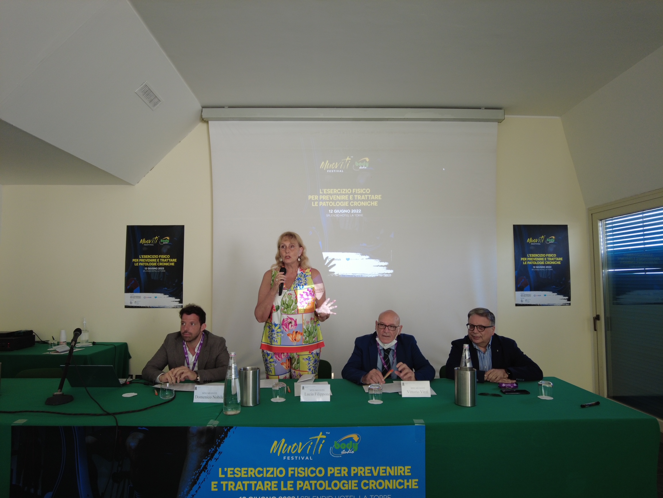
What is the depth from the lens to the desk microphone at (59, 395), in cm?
215.4
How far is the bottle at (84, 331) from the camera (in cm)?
377.1
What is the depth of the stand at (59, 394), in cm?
215.4
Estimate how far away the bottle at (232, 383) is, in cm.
195.0
